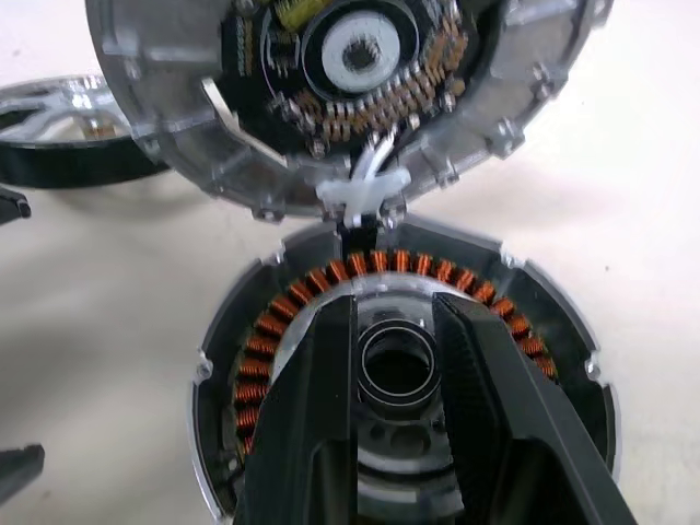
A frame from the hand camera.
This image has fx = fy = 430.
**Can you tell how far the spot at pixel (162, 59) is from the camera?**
0.073 meters.

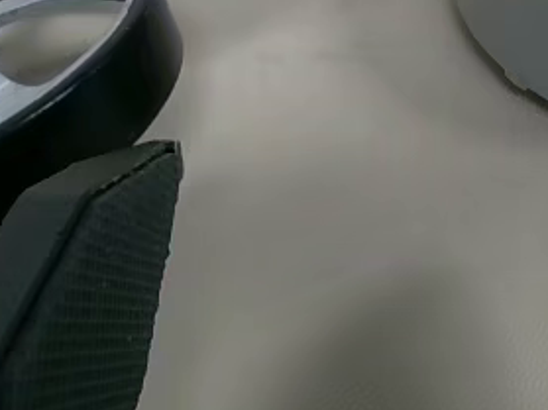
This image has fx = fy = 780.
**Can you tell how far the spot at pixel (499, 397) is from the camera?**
0.121 meters.

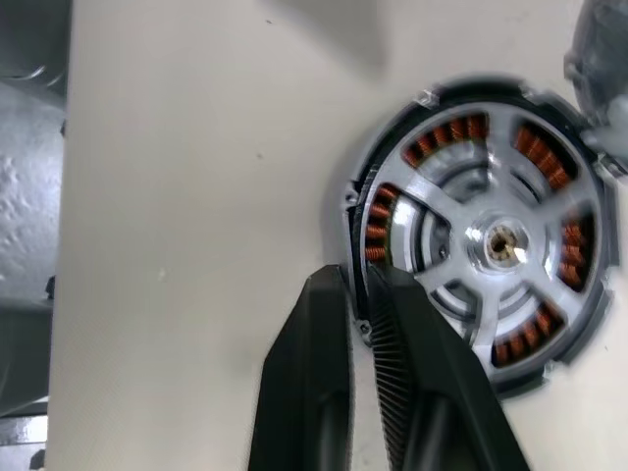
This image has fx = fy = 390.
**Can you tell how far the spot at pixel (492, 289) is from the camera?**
0.109 meters.

